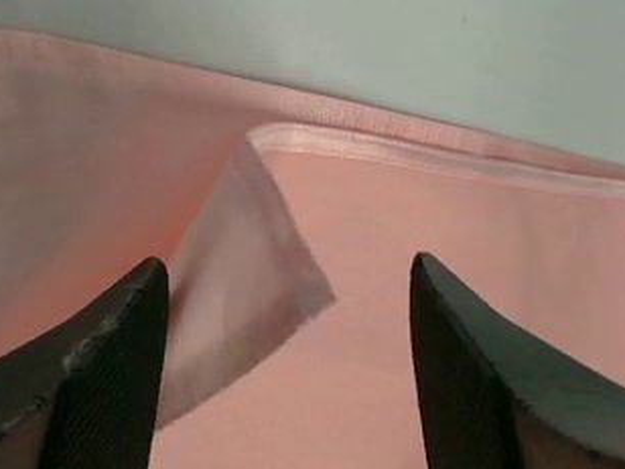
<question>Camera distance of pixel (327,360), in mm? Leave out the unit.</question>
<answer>248</answer>
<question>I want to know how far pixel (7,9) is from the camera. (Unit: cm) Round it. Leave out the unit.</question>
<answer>16</answer>
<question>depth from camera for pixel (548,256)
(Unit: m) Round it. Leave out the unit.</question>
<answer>0.33</answer>
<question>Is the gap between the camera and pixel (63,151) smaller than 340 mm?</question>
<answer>Yes</answer>
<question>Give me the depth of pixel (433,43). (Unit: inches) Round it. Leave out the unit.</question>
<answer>10</answer>
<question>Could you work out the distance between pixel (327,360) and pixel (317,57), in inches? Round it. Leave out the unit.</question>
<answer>4</answer>
